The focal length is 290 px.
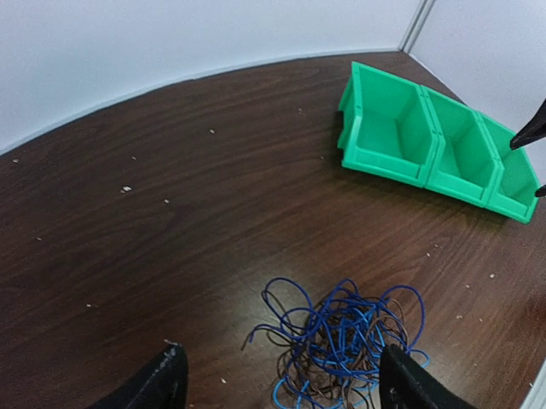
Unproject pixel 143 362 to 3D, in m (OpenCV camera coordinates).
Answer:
(-0.126, 0.138, 0.220)

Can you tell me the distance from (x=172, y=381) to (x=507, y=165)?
0.605m

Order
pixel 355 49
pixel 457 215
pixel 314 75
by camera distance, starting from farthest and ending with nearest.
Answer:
pixel 355 49, pixel 314 75, pixel 457 215

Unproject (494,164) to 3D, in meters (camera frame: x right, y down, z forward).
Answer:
(0.317, -0.071, 0.340)

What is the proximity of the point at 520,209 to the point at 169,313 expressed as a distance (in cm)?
52.9

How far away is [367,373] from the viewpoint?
0.227m

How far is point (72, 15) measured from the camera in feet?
0.814

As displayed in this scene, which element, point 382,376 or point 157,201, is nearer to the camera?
point 382,376

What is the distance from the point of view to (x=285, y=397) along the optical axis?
0.745 ft

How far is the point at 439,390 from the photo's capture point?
0.058 meters

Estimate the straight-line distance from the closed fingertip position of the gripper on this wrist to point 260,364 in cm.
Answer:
17.2

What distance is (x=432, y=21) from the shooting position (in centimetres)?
58.6

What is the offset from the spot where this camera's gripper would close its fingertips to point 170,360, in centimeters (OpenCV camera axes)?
(-3.7, -0.5, -1.3)

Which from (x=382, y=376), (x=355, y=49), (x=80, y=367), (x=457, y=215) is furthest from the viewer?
(x=355, y=49)

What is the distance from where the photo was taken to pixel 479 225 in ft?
1.235

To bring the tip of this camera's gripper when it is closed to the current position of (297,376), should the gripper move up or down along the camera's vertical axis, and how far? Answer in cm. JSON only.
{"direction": "down", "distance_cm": 10.0}

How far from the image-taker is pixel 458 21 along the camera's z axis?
0.526 meters

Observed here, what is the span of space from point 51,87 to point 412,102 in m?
0.563

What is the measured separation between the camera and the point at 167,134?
35.9 cm

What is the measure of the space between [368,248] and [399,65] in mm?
529

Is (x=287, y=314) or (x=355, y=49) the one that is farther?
(x=355, y=49)

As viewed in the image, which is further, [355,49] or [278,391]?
[355,49]

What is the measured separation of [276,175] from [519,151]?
458 mm

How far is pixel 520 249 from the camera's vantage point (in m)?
0.371

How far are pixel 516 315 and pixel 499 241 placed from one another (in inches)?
4.86

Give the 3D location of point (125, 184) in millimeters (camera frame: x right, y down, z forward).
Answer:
(-185, -34, 309)

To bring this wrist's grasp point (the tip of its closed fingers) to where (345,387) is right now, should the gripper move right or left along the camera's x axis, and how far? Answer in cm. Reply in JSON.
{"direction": "right", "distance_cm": 6.2}
